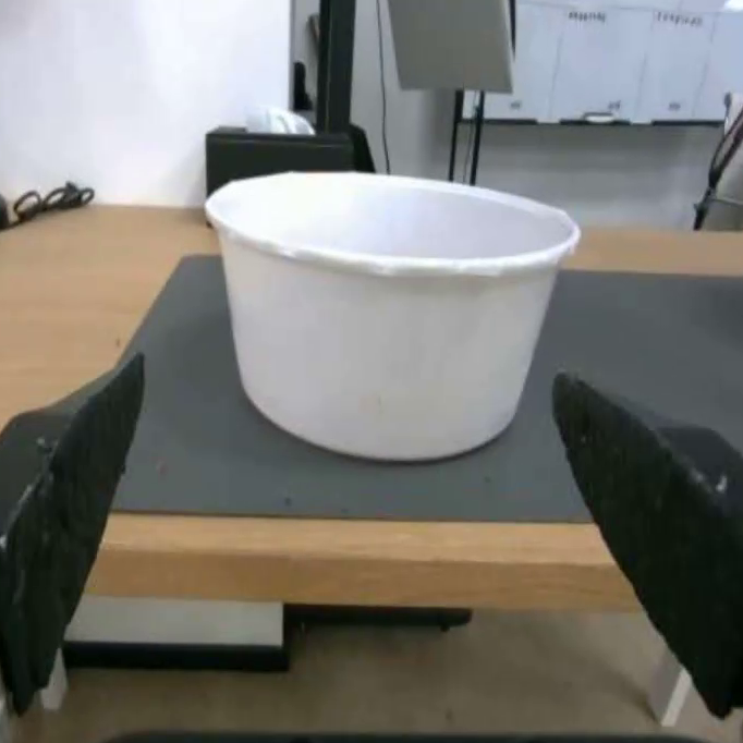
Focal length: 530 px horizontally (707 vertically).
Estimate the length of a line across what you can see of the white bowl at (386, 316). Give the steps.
True size ~ 17.7 cm
Edge pixels: (229, 298), (537, 335)
Size in the image = sqrt((537 - 229)**2 + (335 - 298)**2) = 310 px
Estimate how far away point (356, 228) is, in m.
0.439
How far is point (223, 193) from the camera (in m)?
0.361
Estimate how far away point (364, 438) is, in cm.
29.1
